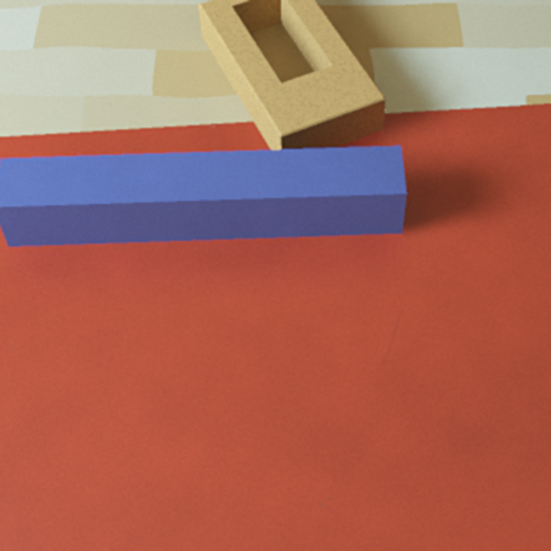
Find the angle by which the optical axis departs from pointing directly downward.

35°

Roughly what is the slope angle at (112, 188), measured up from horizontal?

0°

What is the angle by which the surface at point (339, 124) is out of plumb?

1°

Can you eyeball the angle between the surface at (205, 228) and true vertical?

0°

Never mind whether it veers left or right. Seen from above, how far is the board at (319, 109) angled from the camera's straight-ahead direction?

22°

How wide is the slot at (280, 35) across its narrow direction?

0.7in

